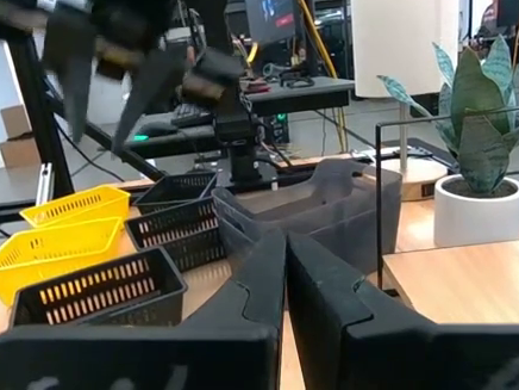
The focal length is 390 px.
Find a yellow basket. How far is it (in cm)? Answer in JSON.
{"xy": [101, 203], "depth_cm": 67.4}
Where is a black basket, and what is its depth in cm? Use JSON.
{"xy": [123, 292], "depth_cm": 44.1}
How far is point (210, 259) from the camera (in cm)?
51.0
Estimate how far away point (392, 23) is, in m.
0.524
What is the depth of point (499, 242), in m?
0.393
